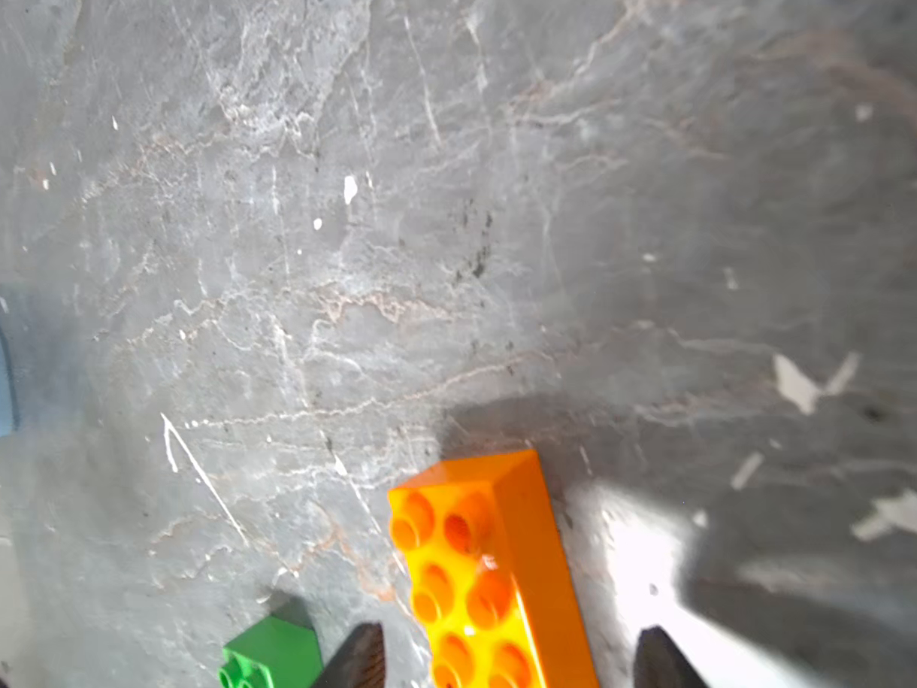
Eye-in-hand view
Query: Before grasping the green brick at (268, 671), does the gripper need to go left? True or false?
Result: True
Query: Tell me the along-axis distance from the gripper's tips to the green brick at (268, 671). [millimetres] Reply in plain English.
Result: The approach-axis offset between the TCP and the green brick at (268, 671) is 46 mm.
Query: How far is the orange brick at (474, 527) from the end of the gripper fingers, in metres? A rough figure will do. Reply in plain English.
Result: The separation between the fingertips and the orange brick at (474, 527) measures 0.02 m.
